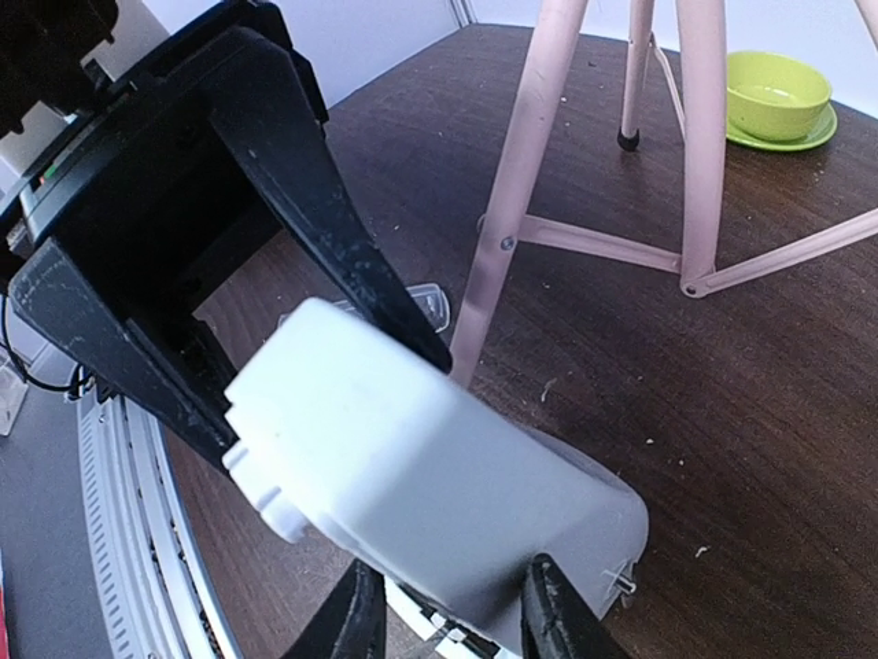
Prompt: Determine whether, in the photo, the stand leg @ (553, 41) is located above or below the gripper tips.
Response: Above.

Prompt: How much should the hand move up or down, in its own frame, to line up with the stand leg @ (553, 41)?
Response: 11.6cm up.

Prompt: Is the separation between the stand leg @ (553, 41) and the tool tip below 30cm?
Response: Yep.

